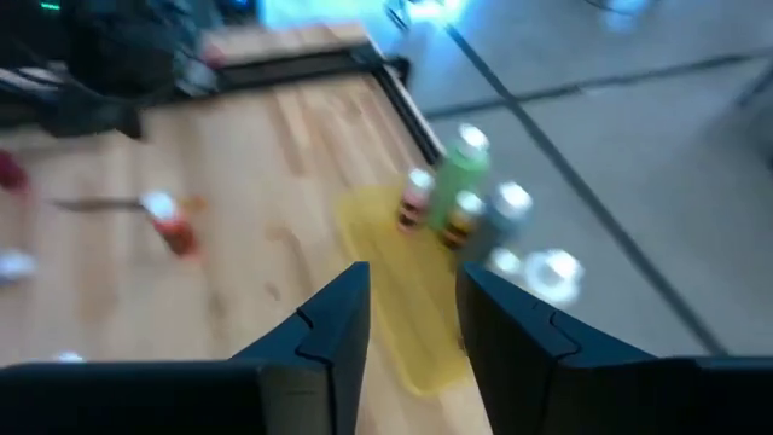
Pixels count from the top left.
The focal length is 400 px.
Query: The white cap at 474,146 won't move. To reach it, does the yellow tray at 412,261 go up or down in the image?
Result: up
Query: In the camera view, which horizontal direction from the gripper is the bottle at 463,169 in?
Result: right
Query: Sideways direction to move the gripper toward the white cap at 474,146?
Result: right
